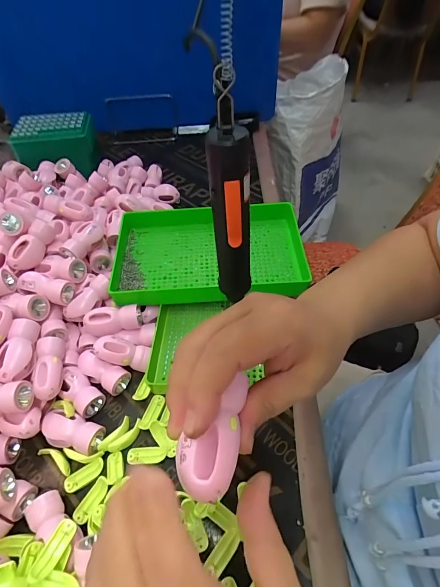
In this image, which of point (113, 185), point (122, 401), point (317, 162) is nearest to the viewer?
point (122, 401)

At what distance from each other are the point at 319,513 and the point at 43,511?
249 mm

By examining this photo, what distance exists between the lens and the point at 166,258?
46.2cm

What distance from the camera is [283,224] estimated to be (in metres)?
0.496

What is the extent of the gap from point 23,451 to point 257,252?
0.362m

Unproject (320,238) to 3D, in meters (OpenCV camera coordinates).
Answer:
(0.377, -0.209, 1.252)

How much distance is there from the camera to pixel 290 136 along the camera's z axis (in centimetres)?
92.8

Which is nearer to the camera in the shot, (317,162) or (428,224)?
(428,224)

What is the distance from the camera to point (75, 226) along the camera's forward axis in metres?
0.471

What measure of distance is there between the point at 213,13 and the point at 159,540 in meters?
0.271

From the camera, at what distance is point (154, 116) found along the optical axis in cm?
76.7

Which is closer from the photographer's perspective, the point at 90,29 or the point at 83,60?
the point at 90,29

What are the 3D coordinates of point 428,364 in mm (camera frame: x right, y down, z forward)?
(144, 49, 229)

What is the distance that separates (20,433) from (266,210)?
0.405m

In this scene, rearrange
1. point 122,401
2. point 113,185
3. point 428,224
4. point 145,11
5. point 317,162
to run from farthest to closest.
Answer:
point 317,162, point 113,185, point 145,11, point 122,401, point 428,224

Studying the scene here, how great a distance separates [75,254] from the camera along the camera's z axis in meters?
0.428

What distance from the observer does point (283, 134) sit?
0.946 meters

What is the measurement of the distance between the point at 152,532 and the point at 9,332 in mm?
308

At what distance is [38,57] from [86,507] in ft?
2.867

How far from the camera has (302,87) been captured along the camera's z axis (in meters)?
1.281

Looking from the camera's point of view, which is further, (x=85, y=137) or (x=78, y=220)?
(x=85, y=137)

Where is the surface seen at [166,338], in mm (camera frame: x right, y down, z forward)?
(-68, 57, 418)

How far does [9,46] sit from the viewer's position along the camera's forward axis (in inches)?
28.73
